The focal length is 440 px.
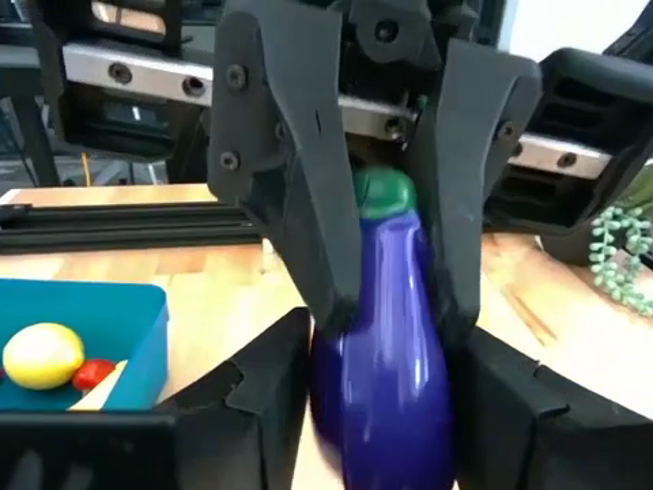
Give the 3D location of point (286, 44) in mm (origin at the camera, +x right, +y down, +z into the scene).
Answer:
(-9, -47, 103)

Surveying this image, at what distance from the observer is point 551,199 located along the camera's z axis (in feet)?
0.550

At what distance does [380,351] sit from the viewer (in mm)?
76

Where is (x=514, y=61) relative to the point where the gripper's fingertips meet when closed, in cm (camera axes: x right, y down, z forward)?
(4.0, -6.9, 0.9)

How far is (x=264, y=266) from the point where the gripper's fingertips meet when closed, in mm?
341

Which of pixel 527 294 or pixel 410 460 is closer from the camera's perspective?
pixel 410 460

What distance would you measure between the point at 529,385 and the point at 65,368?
30.1 centimetres

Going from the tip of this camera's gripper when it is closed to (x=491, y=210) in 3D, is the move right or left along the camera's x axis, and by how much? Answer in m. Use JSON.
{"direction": "right", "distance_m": 0.050}

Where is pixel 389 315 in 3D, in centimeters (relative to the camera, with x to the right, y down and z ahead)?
(1.1, 1.3, 7.9)

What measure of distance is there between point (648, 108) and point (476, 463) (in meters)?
0.131

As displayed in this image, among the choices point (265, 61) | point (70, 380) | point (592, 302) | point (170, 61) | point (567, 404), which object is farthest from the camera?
point (592, 302)

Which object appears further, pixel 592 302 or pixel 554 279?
pixel 554 279

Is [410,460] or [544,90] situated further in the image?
[544,90]

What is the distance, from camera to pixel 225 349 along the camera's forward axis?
1.112 ft

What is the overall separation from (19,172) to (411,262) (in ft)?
10.958

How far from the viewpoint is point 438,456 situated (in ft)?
0.242

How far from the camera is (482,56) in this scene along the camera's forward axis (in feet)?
0.378

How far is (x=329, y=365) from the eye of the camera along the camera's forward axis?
0.083m

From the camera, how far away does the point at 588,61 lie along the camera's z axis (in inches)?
5.22

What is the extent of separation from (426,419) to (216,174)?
0.302ft

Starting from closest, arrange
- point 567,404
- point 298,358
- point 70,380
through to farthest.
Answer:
point 567,404 < point 298,358 < point 70,380

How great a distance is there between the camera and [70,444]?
3.6 centimetres

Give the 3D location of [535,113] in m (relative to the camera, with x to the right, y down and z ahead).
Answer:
(0.070, -0.044, 0.146)

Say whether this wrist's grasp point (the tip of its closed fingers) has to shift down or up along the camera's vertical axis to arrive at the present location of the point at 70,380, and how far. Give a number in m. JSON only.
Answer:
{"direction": "down", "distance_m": 0.071}

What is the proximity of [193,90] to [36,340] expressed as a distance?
23.2cm

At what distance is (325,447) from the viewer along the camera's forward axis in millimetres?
82
